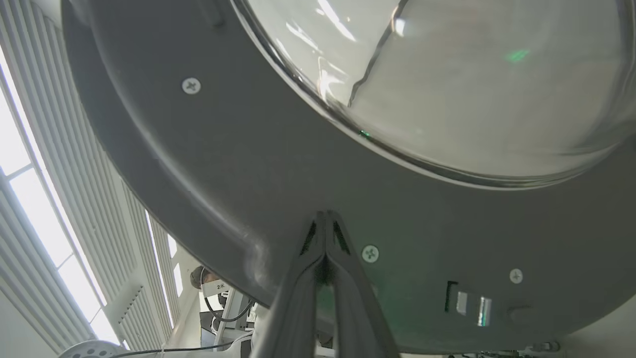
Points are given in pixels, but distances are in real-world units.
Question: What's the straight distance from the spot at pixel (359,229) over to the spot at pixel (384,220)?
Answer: I get 1.3 centimetres.

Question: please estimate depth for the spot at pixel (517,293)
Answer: Maybe 11.8 centimetres.

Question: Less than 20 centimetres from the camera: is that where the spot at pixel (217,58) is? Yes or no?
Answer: Yes

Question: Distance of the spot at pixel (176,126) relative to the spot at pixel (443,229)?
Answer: I get 13.1 centimetres.

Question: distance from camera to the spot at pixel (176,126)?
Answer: That's 10.5 centimetres.

